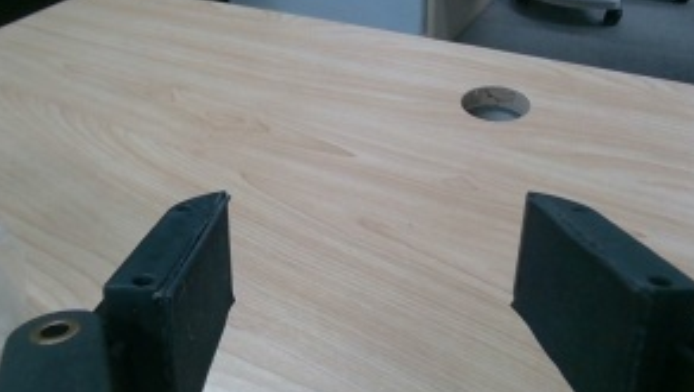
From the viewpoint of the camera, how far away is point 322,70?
1.446ft

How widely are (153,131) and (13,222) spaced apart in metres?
0.11

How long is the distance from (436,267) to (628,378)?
0.20m

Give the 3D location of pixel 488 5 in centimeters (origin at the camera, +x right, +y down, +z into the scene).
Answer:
(53.7, -72.5, 197.8)

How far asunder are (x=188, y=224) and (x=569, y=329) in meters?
0.07

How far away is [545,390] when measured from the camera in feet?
0.71

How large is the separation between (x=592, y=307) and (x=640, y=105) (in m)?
0.34

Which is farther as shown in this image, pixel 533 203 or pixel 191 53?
pixel 191 53

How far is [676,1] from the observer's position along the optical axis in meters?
1.89

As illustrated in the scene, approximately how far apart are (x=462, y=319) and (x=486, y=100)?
0.649 feet

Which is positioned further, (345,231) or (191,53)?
(191,53)

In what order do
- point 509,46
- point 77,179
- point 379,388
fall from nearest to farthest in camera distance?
1. point 379,388
2. point 77,179
3. point 509,46

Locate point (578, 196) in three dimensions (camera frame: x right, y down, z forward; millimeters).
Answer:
(134, 0, 302)

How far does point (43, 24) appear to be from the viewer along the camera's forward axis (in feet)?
1.88

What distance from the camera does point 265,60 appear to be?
461mm

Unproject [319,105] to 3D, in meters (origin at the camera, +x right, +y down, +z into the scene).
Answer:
(-0.021, -0.069, 0.397)

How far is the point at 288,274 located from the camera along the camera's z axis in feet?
0.89

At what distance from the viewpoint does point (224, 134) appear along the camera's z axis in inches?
14.87

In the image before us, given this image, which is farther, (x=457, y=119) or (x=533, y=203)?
(x=457, y=119)

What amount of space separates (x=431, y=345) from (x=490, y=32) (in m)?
1.76

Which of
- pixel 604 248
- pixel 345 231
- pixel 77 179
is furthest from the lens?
pixel 77 179

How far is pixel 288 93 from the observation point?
0.41 meters

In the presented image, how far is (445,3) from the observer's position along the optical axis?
1.64 m
